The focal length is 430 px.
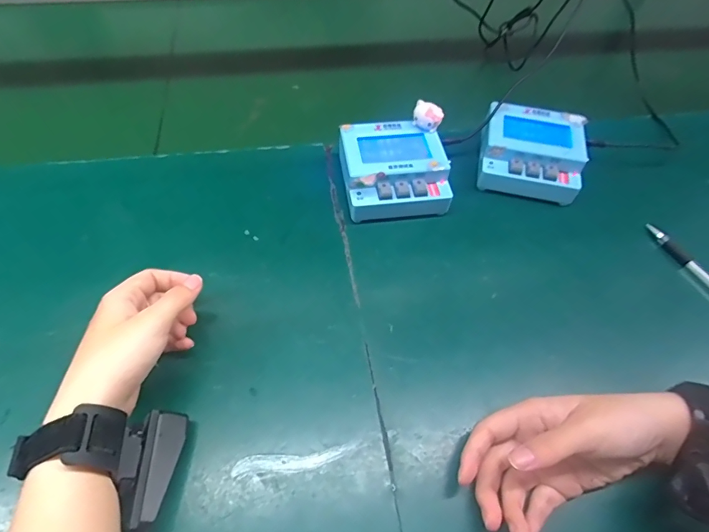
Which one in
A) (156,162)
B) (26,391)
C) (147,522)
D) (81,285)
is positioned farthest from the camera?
(156,162)

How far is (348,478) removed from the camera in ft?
1.017

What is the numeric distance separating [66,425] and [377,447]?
0.201 meters

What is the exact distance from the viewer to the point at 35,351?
35.3 centimetres

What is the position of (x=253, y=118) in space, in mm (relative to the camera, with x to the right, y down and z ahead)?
(-126, -184, 534)

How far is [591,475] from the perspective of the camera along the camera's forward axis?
0.297 meters

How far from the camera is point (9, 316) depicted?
367 mm

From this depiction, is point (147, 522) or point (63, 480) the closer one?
point (63, 480)

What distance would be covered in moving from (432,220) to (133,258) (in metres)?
0.295

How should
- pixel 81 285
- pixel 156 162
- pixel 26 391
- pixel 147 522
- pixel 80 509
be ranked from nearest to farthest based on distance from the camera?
1. pixel 80 509
2. pixel 147 522
3. pixel 26 391
4. pixel 81 285
5. pixel 156 162

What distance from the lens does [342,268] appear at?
15.98 inches

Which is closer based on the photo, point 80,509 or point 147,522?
point 80,509

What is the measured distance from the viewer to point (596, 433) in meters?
0.267

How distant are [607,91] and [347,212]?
0.528m

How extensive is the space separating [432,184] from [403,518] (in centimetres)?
29.2

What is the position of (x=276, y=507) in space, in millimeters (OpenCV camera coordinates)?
(-54, 169, 300)

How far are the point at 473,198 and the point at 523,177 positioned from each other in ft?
0.176

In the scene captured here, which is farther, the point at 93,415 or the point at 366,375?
the point at 366,375

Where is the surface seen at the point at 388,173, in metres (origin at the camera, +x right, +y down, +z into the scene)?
(0.033, -0.089, 0.416)

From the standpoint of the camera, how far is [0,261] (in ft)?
1.298

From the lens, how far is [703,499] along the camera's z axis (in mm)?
248

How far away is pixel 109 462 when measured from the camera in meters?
0.247
